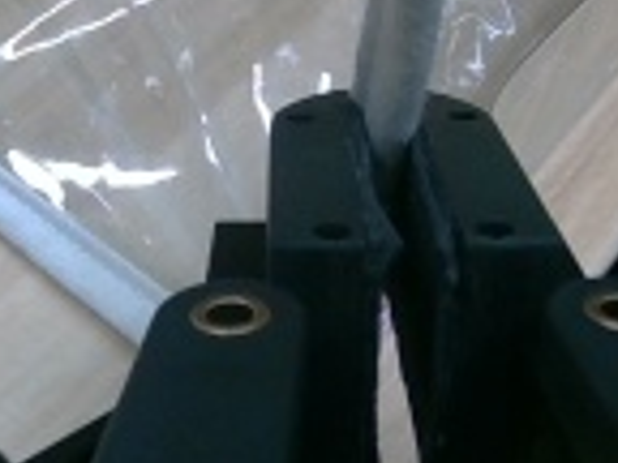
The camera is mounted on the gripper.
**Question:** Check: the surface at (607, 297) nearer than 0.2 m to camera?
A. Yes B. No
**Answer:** A

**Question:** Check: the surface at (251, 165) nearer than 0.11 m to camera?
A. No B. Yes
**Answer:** A

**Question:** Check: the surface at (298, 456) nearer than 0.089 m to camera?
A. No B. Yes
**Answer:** B

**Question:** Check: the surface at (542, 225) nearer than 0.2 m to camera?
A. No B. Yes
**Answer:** B

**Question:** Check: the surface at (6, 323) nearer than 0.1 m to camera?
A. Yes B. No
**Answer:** B

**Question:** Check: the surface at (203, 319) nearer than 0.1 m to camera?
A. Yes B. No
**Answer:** A

